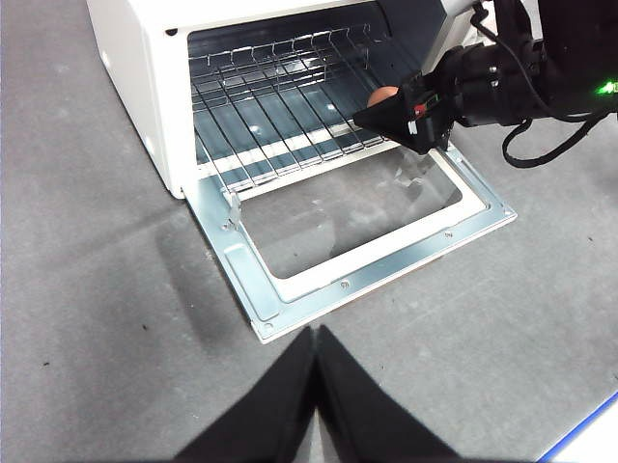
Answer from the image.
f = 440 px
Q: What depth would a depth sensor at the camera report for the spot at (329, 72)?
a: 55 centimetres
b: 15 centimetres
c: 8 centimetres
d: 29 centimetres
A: a: 55 centimetres
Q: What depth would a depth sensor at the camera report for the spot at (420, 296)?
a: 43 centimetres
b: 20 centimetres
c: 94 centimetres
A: a: 43 centimetres
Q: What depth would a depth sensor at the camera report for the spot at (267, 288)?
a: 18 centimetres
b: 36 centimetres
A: b: 36 centimetres
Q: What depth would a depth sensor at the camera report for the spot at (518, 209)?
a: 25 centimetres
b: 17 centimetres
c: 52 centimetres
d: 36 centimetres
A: c: 52 centimetres
